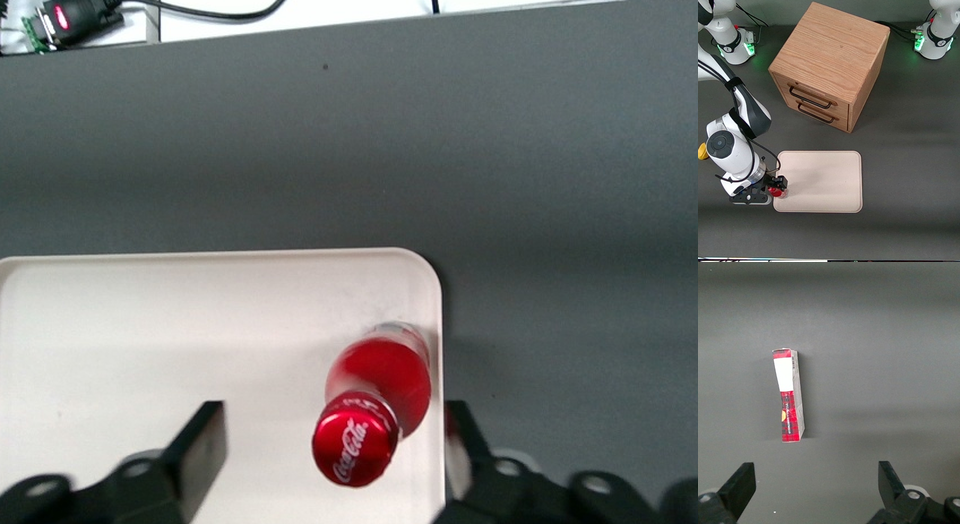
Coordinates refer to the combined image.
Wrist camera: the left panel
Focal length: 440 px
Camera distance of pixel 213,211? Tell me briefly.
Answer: The camera sees pixel 213,211 at a depth of 13.7 inches.
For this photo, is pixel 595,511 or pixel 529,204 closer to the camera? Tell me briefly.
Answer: Measured from the camera, the closer of pixel 595,511 and pixel 529,204 is pixel 595,511.
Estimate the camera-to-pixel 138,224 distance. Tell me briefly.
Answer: In camera coordinates, pixel 138,224 has a depth of 14.0 inches.
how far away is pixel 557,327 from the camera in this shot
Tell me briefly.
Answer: Seen from the camera, pixel 557,327 lies at a depth of 12.1 inches.
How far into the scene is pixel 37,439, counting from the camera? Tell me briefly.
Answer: The depth of pixel 37,439 is 14.0 inches.
